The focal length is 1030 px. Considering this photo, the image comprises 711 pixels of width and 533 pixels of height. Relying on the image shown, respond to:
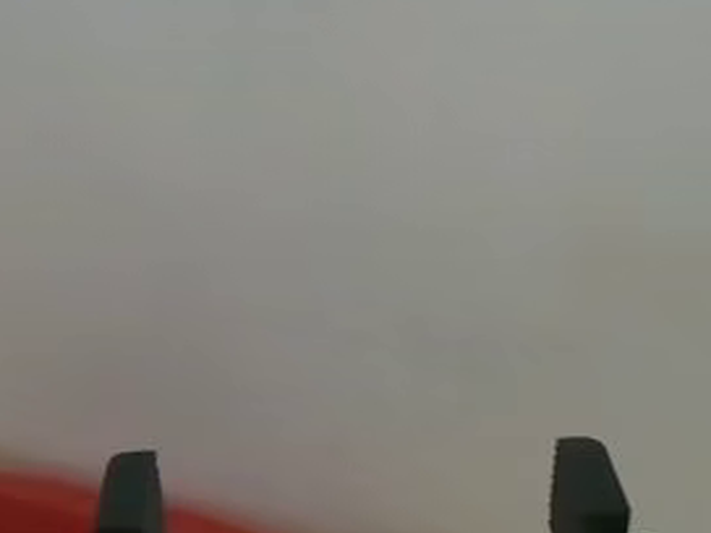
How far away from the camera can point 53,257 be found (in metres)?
0.41

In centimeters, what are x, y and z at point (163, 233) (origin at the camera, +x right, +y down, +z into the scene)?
(-7.1, -1.2, 37.7)

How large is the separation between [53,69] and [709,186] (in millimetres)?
219

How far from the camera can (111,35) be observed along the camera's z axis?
1.105 feet

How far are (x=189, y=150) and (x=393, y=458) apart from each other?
0.14 m

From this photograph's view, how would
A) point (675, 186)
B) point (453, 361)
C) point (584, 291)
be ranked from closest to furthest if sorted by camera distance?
point (675, 186)
point (584, 291)
point (453, 361)

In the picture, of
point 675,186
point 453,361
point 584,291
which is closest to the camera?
point 675,186

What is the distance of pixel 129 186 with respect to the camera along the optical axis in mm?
372

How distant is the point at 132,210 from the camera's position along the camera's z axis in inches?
14.87

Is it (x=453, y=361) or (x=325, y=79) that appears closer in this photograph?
(x=325, y=79)

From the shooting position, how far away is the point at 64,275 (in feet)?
1.35

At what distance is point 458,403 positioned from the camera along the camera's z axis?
365 millimetres

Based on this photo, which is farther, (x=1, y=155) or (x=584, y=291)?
(x=1, y=155)

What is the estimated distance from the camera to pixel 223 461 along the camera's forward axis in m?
0.43

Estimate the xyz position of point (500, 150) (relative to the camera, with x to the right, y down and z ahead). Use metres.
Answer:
(0.042, -0.034, 0.301)

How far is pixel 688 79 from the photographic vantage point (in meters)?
0.27

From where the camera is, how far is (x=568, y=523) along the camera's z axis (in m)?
0.16

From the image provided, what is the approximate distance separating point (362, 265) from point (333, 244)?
0.01 meters

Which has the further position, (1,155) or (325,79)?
(1,155)

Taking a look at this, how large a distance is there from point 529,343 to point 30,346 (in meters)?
0.23

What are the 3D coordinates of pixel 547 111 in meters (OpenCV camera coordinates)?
(0.053, -0.043, 0.288)

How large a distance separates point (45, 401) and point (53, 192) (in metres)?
0.12

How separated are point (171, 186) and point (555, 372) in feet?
0.48
